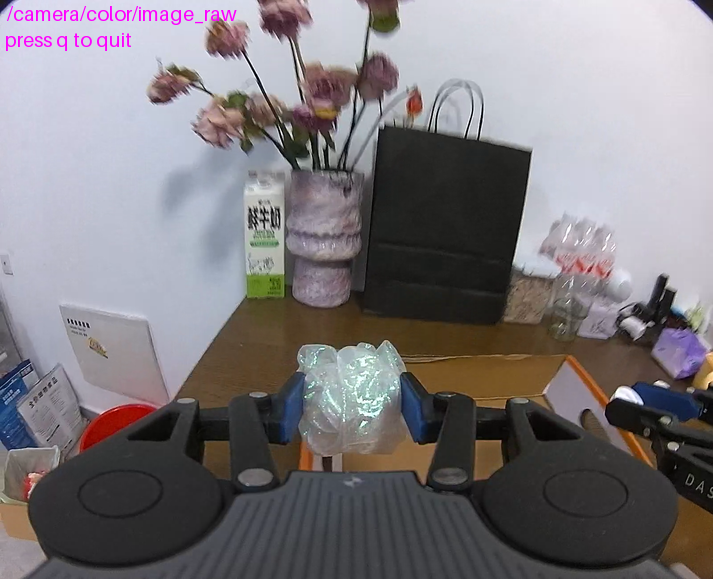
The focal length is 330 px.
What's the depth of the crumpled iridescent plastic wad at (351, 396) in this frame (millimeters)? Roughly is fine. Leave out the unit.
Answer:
137
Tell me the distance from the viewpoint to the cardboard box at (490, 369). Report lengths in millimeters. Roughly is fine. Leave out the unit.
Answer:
385
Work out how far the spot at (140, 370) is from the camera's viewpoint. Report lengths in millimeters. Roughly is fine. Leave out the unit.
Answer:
844
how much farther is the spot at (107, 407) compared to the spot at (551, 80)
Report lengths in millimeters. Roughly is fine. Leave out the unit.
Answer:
458
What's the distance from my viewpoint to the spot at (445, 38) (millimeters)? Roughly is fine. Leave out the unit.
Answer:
482
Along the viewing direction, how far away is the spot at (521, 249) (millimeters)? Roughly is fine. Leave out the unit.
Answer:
650
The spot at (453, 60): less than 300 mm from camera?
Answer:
No.
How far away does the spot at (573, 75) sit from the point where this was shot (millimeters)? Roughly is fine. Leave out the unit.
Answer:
478
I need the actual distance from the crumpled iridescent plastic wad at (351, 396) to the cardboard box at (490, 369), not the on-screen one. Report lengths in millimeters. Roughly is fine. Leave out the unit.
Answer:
305
